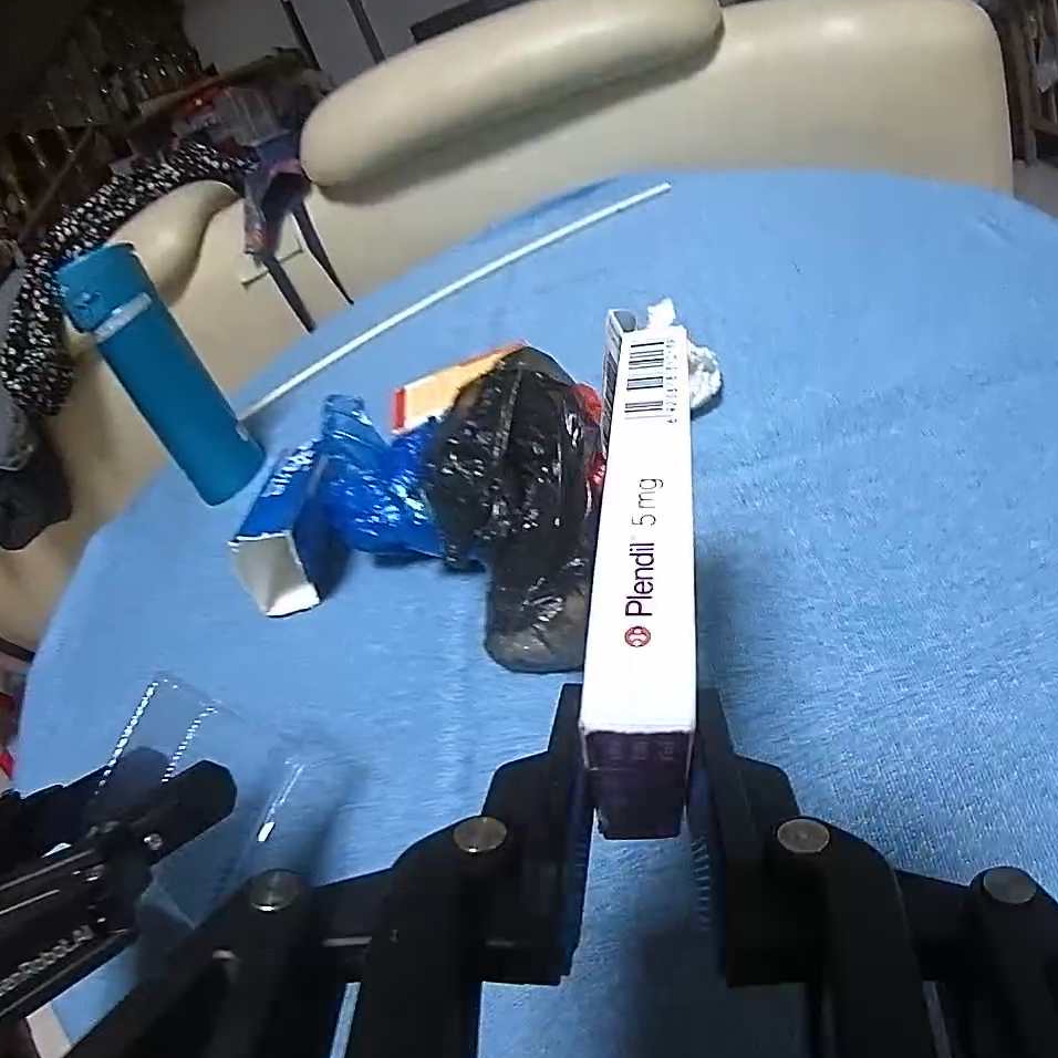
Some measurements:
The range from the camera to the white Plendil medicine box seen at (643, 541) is 119 millimetres.
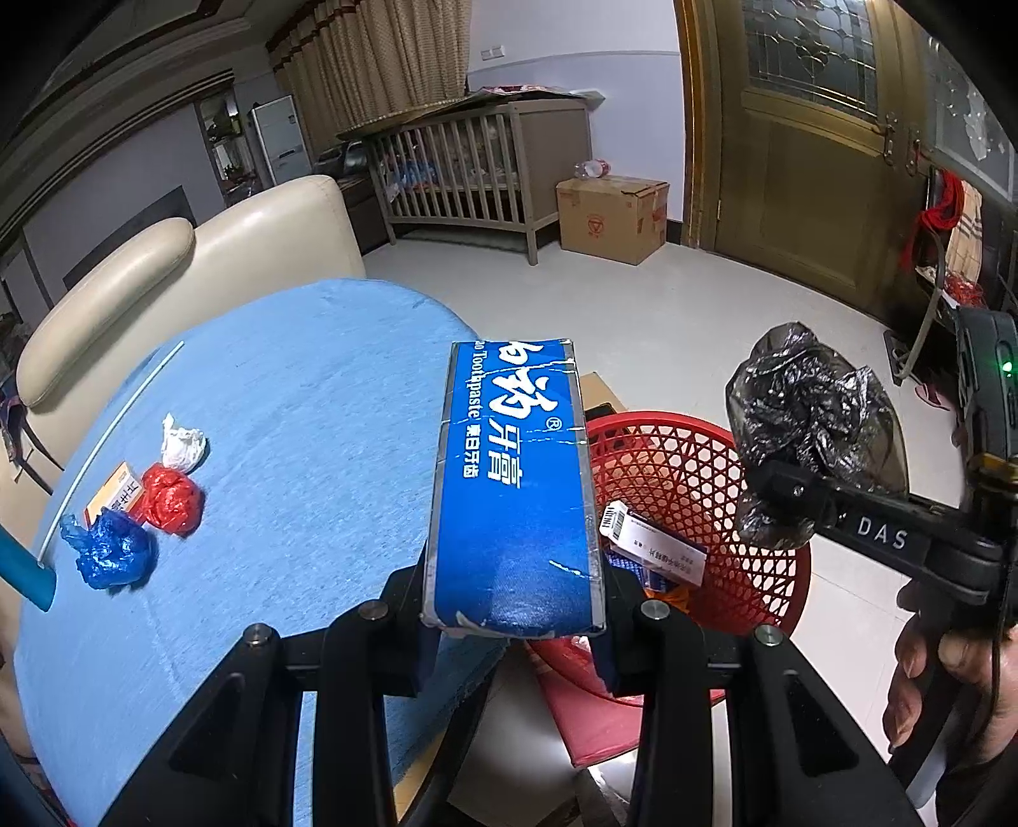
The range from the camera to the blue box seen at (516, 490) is 90 millimetres.
